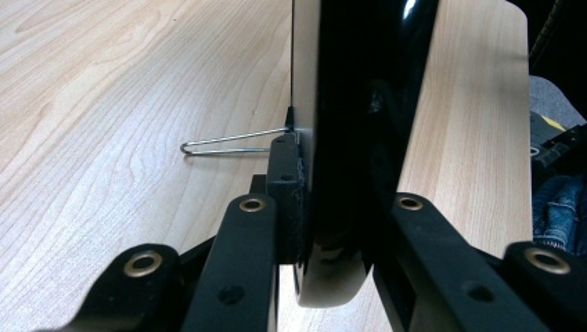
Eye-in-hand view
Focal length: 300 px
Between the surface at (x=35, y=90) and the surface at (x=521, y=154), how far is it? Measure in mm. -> That's roughly 389 mm.
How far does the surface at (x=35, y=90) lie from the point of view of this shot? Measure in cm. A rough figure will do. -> 20 cm or so.
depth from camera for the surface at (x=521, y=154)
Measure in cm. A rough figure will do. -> Estimated at 27 cm.
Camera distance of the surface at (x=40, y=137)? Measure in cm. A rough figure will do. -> Somewhere near 19 cm.
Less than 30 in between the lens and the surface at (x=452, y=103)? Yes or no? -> Yes.
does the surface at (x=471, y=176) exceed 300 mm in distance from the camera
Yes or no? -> No.
